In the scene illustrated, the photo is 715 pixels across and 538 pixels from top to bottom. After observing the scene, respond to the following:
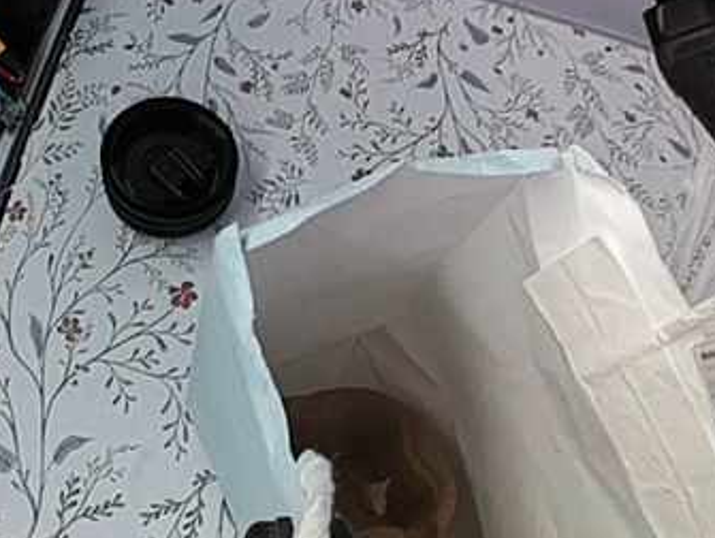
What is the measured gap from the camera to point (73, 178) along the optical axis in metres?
0.477

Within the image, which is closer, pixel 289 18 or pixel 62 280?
pixel 62 280

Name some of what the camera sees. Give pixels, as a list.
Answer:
- bag [605, 374]

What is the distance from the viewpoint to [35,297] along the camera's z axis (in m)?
0.437

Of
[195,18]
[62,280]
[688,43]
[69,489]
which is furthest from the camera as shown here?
[195,18]

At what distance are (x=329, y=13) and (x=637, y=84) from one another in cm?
31.9

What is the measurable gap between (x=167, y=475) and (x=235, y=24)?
0.363 meters

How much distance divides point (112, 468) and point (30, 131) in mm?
257

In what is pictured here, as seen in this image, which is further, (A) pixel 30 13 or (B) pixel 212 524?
(A) pixel 30 13

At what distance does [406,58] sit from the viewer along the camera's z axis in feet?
1.989

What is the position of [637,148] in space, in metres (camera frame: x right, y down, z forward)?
(0.263, -0.107, 0.643)

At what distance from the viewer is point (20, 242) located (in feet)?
1.471

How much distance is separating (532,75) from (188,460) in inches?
17.67

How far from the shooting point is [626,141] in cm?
64.2

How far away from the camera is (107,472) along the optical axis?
0.409 m

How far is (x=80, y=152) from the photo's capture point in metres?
0.487

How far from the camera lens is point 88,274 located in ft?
1.488

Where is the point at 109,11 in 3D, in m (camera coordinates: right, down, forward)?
(-0.202, -0.208, 0.543)
